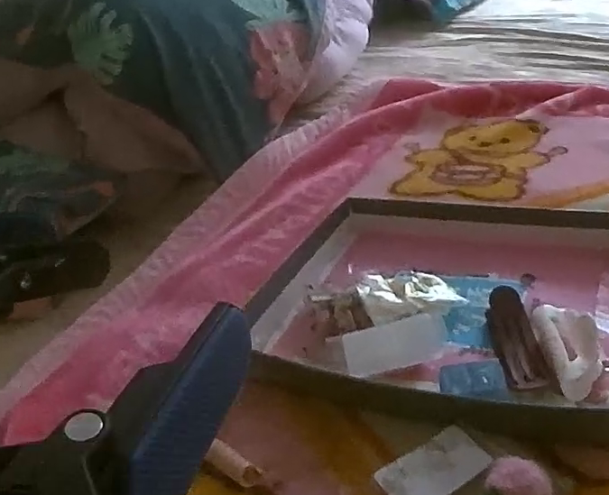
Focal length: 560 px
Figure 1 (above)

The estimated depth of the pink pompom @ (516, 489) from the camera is twenty-six centimetres.
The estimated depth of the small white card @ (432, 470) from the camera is thirty-one centimetres.
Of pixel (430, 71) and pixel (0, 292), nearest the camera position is pixel (0, 292).
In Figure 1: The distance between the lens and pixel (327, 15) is eighty centimetres.
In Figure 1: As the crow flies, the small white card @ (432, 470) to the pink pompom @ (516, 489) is six centimetres.
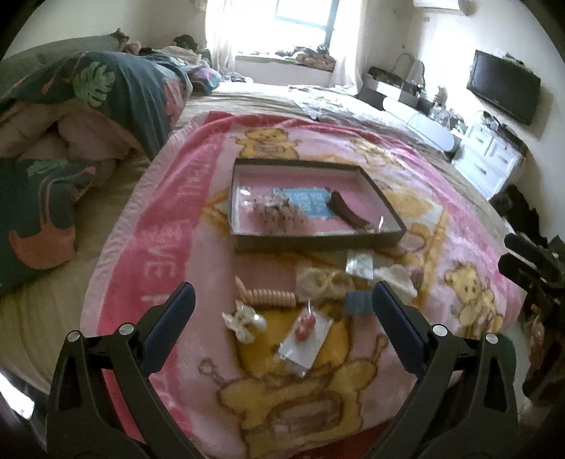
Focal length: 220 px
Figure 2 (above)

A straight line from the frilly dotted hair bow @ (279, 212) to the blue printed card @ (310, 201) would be ten centimetres long.
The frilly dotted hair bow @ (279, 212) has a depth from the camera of thirty-four centimetres.
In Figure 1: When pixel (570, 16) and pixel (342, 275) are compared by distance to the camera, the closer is pixel (342, 275).
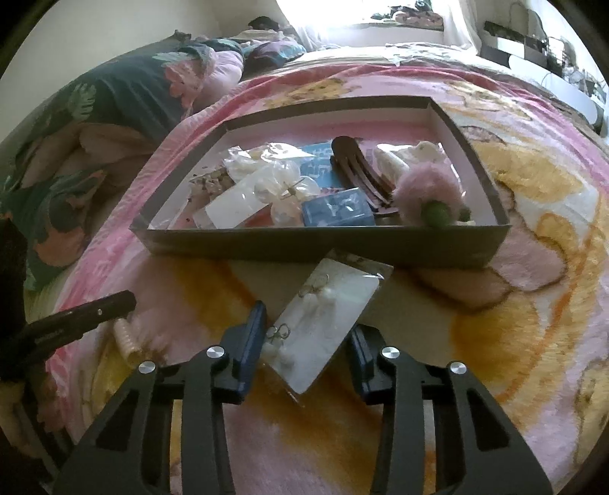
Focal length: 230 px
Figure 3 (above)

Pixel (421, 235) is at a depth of eleven centimetres.
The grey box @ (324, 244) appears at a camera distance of thirteen centimetres.
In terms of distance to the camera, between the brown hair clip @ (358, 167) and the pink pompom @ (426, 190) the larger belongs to the brown hair clip.
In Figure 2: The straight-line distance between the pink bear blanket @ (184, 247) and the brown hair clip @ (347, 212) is twenty-nine centimetres.
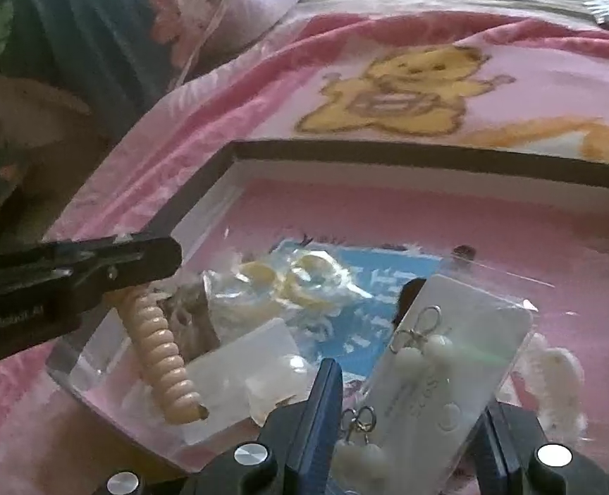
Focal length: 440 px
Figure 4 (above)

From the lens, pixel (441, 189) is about twenty-eight centimetres away.
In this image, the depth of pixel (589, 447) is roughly fourteen centimetres.
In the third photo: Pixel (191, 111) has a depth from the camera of forty-seven centimetres.
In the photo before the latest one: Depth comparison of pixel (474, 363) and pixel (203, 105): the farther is pixel (203, 105).
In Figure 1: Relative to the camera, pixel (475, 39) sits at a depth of one hundred seventeen centimetres.
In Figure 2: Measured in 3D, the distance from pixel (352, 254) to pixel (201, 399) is twenty-nine centimetres.
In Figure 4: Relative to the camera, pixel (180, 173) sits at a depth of forty-two centimetres.
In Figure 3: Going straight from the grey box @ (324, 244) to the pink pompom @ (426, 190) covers six centimetres.
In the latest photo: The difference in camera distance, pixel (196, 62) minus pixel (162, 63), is eight centimetres.
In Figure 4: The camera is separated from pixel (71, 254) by sixteen centimetres.
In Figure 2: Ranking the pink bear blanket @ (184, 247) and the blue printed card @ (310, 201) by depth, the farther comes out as the blue printed card.
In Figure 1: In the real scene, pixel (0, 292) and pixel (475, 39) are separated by one hundred twenty-two centimetres, point to point.
